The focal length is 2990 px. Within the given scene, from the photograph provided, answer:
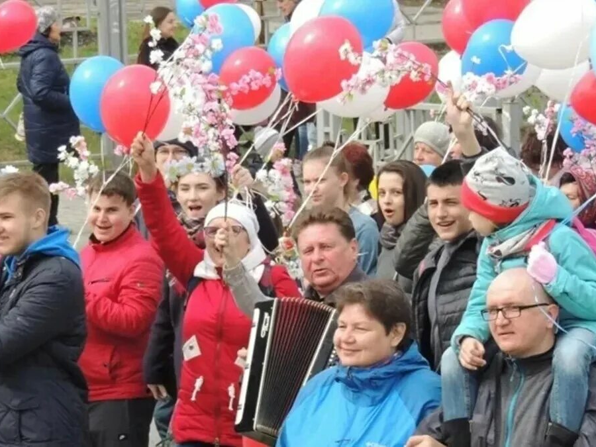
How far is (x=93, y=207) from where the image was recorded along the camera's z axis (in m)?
12.9

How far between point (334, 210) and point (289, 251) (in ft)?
4.45

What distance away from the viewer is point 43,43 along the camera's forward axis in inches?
939

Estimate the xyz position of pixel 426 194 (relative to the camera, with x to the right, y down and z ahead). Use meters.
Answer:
(0.54, -0.12, 12.63)

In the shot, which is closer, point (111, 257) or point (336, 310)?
point (336, 310)

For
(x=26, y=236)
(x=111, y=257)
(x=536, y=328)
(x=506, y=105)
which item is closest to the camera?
(x=536, y=328)

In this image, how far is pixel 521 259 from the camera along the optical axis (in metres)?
9.31

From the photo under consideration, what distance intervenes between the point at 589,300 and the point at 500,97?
19.9 ft

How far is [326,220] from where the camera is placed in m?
11.3

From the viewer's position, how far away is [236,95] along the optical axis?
1485cm

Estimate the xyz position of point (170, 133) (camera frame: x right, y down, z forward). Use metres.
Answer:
(-0.59, -0.42, 13.91)

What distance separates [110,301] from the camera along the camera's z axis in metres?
12.7

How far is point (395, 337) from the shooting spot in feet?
32.1

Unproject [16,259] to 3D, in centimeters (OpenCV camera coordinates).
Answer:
(-102, 13, 1081)

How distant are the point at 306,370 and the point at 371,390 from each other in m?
0.95

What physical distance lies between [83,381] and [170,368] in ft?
6.59

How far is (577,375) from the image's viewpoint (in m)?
8.59

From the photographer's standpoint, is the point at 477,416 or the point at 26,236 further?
the point at 26,236

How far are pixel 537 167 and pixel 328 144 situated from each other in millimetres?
3761

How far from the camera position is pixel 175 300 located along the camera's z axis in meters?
12.7

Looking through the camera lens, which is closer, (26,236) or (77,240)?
(26,236)

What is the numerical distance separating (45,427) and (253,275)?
1.48 meters

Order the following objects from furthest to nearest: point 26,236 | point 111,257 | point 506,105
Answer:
point 506,105 → point 111,257 → point 26,236
